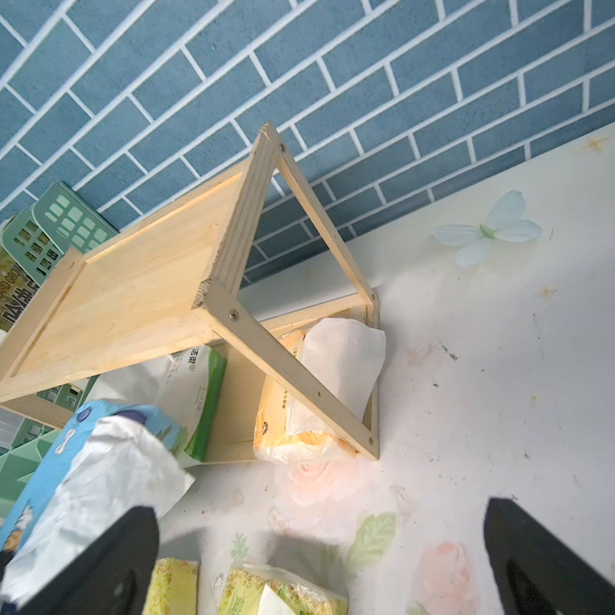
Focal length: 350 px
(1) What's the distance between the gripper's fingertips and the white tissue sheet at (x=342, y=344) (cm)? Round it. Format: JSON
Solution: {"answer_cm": 25}
